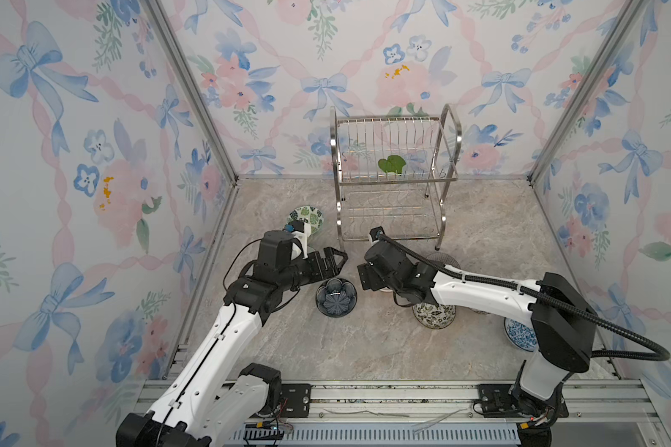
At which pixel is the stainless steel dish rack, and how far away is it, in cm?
(390, 171), 85.7 cm
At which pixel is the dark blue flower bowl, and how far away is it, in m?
(336, 297), 0.908 m
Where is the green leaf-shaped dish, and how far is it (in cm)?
(393, 164), 88.1 cm
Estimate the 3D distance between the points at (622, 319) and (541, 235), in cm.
31.9
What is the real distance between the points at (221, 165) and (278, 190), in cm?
22.8
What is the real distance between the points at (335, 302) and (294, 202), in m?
0.43
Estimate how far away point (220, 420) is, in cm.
50.8
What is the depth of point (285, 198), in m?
1.17
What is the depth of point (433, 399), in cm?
76.9
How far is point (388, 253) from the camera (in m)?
0.64
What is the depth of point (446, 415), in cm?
73.6
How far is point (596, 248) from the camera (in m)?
0.94
